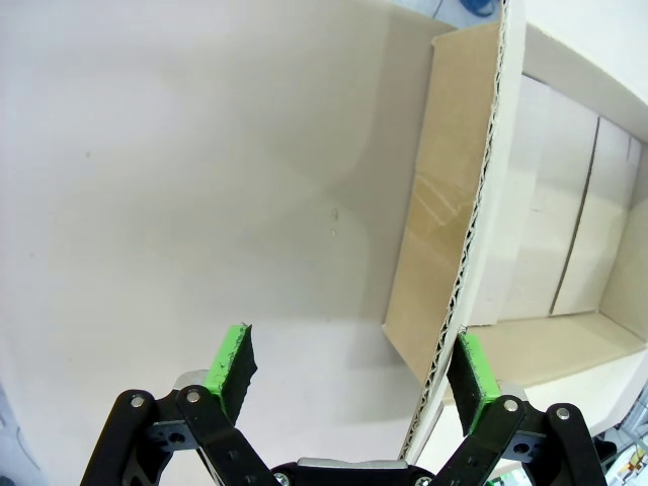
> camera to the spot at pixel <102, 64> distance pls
Close to 20.0 cm.
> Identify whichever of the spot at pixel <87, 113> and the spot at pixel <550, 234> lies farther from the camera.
The farther one is the spot at pixel <550, 234>.
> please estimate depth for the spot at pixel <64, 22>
That's 17.9 cm.
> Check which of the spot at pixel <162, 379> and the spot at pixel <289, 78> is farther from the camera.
The spot at pixel <162, 379>, it's more distant.
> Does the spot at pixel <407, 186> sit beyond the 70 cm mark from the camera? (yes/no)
no
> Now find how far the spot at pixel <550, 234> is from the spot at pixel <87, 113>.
About 42.8 cm.
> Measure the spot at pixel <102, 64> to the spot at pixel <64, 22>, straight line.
Straight line: 5.1 cm.
